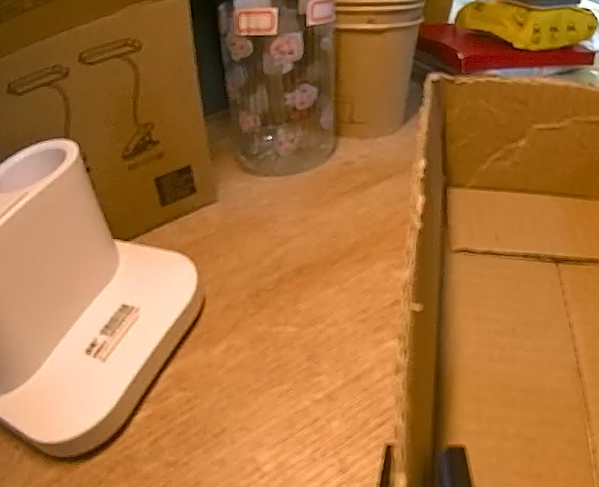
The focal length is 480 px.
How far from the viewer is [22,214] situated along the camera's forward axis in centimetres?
15.5

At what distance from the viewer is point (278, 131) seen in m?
0.27

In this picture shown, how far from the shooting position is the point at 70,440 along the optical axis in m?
0.14

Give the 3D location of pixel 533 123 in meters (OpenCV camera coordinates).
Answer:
(0.111, -0.064, 0.210)

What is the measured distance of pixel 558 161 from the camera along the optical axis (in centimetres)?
21.6

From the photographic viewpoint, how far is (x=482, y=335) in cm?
16.3

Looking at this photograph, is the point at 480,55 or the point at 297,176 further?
the point at 480,55

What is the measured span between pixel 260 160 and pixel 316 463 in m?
0.19

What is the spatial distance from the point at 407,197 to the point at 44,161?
0.18 meters

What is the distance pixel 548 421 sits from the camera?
0.13m

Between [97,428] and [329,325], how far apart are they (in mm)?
97

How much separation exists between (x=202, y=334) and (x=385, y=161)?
6.24 inches

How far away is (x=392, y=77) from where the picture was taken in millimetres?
290

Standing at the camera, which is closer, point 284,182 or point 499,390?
point 499,390

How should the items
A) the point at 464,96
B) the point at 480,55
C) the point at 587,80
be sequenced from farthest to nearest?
the point at 587,80
the point at 480,55
the point at 464,96

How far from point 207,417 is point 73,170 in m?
0.11

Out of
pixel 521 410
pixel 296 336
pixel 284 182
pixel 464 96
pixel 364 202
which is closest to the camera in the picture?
pixel 521 410

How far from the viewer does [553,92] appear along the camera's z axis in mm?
198

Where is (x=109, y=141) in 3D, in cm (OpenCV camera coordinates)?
(-9.6, -5.3, 22.0)

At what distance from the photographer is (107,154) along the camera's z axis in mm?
223

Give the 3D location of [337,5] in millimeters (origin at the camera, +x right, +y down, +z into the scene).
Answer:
(14, -143, 258)

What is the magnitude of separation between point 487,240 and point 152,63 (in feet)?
0.59

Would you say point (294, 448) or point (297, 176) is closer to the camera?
point (294, 448)
